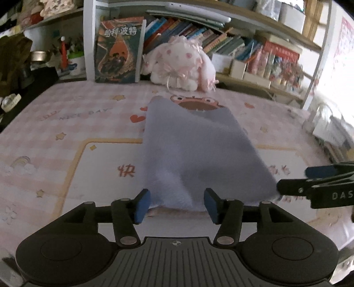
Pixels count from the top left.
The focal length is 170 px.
camera proximity the point at (287,39) vs the pink cartoon-print mat @ (66,124): The pink cartoon-print mat @ (66,124)
farther-by the upright book @ (118,51) vs the point at (56,175): 222 millimetres
distance between the pink cartoon-print mat @ (66,124) and the point at (287,39): 859 millimetres
relative depth the bookshelf @ (221,42) wrt the pink-and-white plush bunny @ (182,64): 80 millimetres
camera range to the lavender-grey fleece cloth @ (194,152): 219 millimetres
